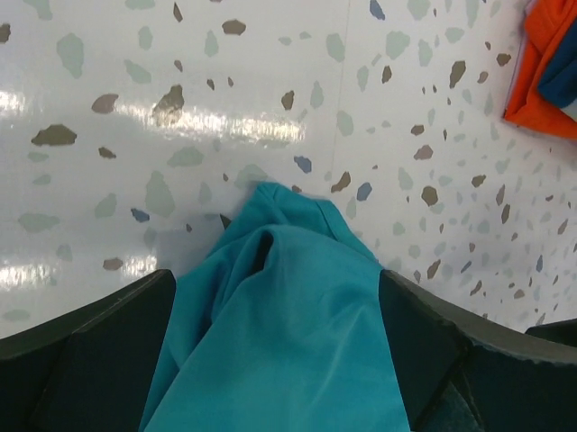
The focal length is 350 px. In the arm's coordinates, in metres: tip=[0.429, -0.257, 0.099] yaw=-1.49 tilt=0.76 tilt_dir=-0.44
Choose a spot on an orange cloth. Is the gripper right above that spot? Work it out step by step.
Orange cloth: pixel (550, 20)
Where the gripper would land: (222, 233)
Gap right in the picture ≈ 0.268 m
Gap up in the picture ≈ 0.157 m
Picture right, in the arm's axes = (cos(yaw), sin(yaw)) = (cos(-1.49), sin(-1.49)) = (0.081, -0.997)
Picture up, in the arm's axes = (-sin(yaw), cos(yaw)) = (0.997, 0.081)
Move = gap right * picture right + gap up * picture up = 0.268 * (0.081, -0.997) + 0.157 * (0.997, 0.081) = (0.178, -0.254) m
New position = tip + move = (0.429, -0.257) + (0.178, -0.254) = (0.607, -0.511) m
Length of the move = sqrt(0.178^2 + (-0.254)^2) = 0.310 m
Lined up (within 0.02 m)? 0.310 >= 0.02, so no
